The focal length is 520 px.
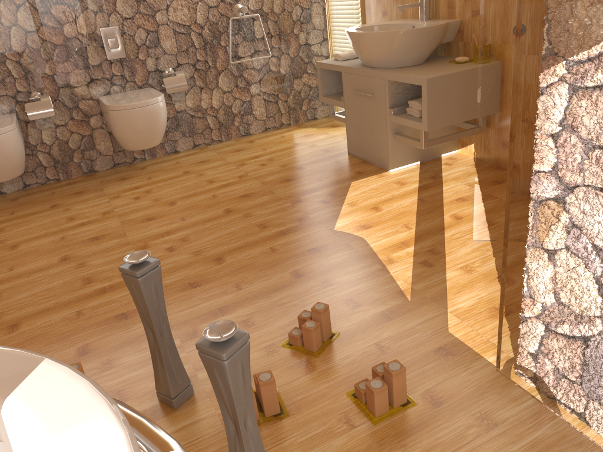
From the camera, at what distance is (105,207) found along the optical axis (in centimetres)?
306

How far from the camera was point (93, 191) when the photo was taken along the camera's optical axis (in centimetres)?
335

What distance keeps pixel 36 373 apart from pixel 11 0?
3291 millimetres

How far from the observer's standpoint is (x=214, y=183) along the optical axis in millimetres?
3220

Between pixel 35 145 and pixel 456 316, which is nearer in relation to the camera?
pixel 456 316

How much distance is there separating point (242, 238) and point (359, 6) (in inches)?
85.9

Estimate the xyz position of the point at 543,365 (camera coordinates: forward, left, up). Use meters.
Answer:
(1.32, -0.61, -0.35)

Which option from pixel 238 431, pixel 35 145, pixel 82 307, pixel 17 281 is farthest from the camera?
pixel 35 145

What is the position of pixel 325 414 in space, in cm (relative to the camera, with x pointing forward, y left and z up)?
(142, -7, -51)

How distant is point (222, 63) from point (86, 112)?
102 cm

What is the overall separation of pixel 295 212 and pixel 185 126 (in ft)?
5.26

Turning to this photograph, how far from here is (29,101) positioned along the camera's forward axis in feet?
11.1

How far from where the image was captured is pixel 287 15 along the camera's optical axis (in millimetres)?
3952

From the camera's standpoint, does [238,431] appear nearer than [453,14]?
Yes

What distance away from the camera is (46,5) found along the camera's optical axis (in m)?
3.23

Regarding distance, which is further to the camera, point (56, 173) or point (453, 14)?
point (56, 173)

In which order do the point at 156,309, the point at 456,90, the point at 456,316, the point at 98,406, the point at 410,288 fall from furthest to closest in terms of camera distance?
the point at 456,90
the point at 410,288
the point at 456,316
the point at 156,309
the point at 98,406

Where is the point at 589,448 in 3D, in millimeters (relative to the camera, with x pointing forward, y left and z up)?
(1234, -680, -525)

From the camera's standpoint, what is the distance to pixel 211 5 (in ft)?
12.1

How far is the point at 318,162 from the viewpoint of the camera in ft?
11.0

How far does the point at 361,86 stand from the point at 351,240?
1170mm

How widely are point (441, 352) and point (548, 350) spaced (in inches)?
14.2

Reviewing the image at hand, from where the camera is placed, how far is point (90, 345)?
1.83 metres
